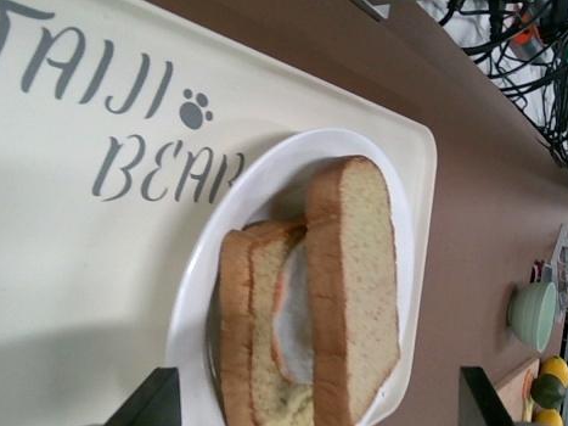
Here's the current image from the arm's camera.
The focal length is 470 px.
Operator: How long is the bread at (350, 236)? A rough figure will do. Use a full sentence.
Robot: Taking its longest dimension, the bread at (350, 236) measures about 14 cm.
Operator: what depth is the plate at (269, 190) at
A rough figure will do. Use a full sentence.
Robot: The distance between the lens and the plate at (269, 190) is 26 cm.
